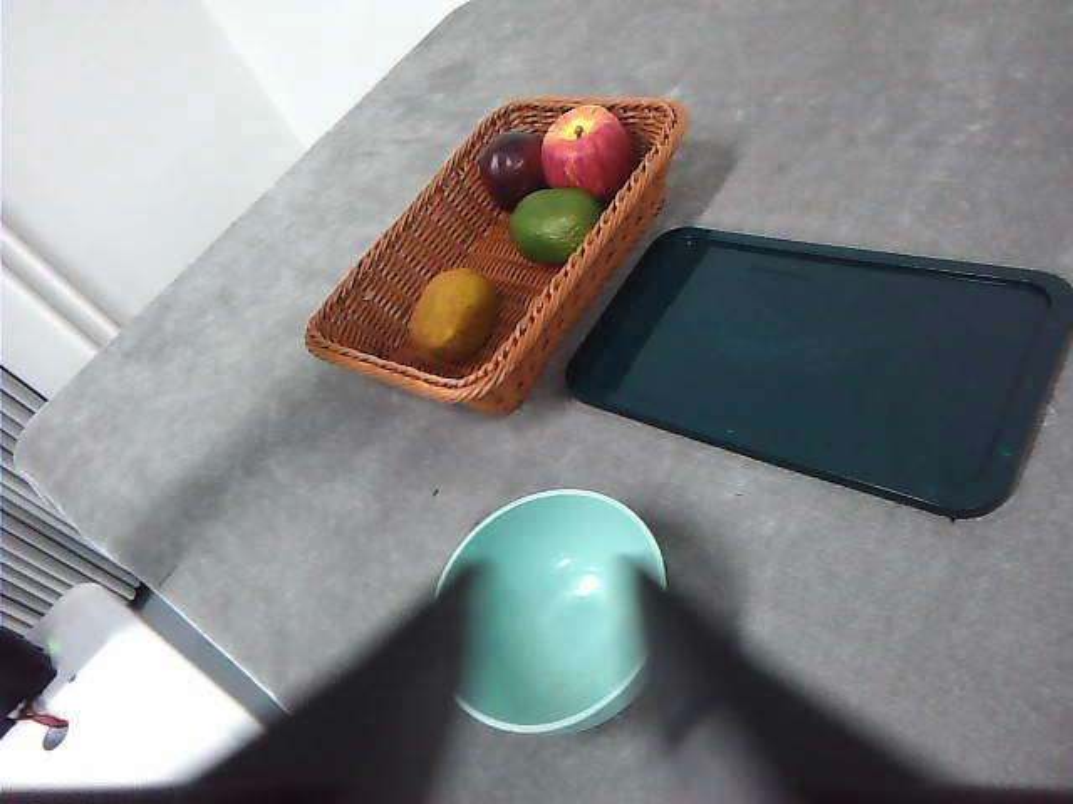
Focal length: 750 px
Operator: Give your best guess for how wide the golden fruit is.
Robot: 56 millimeters
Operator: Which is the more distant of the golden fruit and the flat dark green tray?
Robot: the golden fruit
